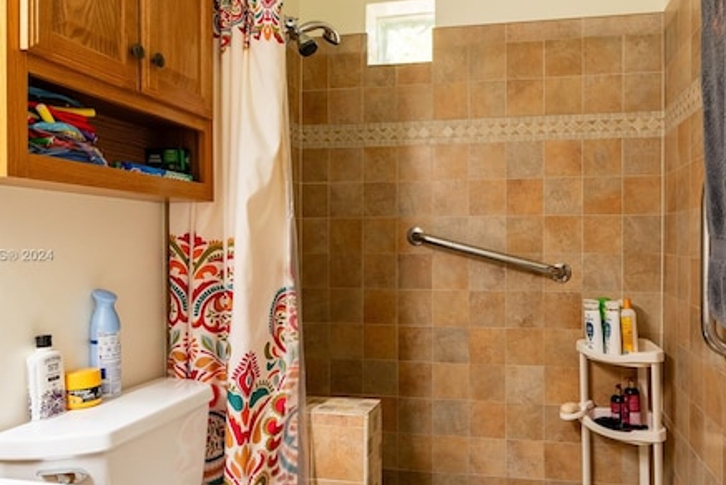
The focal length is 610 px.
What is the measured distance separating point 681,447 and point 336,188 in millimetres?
1660

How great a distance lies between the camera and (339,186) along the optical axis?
268cm

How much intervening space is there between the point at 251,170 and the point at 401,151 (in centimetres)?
110

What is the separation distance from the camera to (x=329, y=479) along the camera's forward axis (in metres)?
1.76

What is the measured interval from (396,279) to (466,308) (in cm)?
32

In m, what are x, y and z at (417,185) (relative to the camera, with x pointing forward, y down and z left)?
(2.59, -0.24, -0.24)

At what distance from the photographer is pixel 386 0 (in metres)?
2.64

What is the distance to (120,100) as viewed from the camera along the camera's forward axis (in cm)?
130

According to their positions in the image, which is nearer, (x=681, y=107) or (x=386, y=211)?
(x=681, y=107)

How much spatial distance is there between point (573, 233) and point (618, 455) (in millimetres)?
911

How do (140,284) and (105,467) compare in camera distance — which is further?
(140,284)

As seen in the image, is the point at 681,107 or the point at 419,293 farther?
the point at 419,293

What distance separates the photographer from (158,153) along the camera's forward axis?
162 cm

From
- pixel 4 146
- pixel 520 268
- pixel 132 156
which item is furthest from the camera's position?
pixel 520 268

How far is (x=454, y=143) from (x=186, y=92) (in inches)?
51.8

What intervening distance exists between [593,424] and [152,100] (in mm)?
1895

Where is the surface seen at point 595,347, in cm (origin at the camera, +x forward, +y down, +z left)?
(223, 39, -87)

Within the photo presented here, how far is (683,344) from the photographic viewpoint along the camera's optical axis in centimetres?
205

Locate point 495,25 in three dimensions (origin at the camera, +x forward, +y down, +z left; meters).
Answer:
(2.51, -0.89, -0.55)

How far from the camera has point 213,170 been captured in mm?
1647

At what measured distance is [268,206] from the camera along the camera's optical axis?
166 cm

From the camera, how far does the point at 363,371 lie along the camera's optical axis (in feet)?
8.69

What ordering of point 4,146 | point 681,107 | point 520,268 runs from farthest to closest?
point 520,268, point 681,107, point 4,146
